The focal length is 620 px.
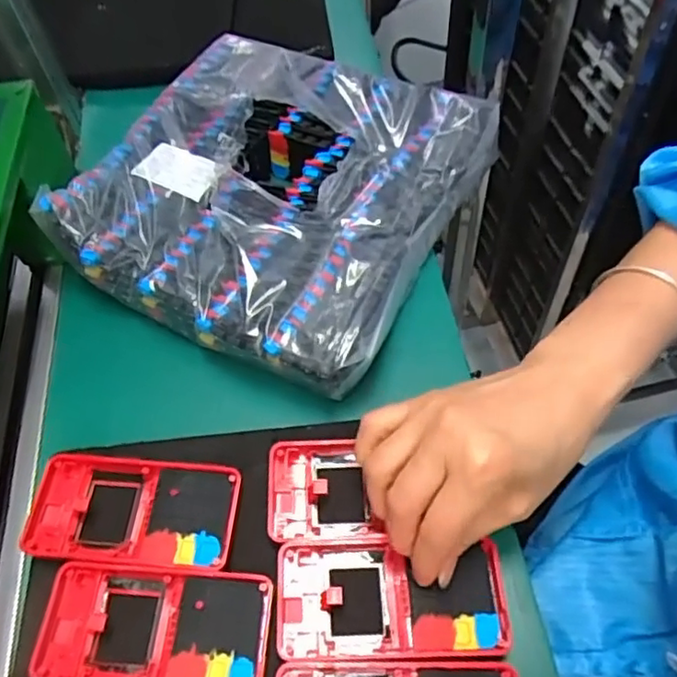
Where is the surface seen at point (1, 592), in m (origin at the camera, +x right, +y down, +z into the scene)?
(-0.215, 0.162, 0.387)

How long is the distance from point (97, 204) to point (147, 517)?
0.792 feet

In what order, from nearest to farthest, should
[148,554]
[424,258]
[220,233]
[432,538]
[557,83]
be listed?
[432,538]
[148,554]
[220,233]
[424,258]
[557,83]

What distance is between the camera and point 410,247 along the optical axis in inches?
17.93

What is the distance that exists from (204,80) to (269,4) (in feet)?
0.842

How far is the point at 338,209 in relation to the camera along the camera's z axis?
46.1 centimetres

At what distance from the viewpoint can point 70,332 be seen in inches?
19.66

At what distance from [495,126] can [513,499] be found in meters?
0.330

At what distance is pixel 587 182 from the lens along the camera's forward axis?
71.2 cm

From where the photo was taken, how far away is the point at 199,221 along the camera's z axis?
1.522 ft

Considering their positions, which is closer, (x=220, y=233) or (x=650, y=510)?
(x=650, y=510)

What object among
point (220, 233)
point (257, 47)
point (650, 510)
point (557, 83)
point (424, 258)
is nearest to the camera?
point (650, 510)

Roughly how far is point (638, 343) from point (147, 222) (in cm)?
34.0

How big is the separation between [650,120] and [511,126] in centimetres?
31.2

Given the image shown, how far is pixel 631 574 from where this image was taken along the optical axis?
0.379 m

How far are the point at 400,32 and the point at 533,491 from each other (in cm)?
171.9

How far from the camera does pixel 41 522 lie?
1.221 ft

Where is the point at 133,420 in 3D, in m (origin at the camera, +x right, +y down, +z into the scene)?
(-0.160, 0.064, 0.481)

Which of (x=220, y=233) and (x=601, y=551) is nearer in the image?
(x=601, y=551)

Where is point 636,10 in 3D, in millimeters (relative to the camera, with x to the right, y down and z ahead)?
(277, -305, 591)

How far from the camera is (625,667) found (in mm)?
360

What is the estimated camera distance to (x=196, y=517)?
365 millimetres

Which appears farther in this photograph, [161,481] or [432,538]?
[161,481]
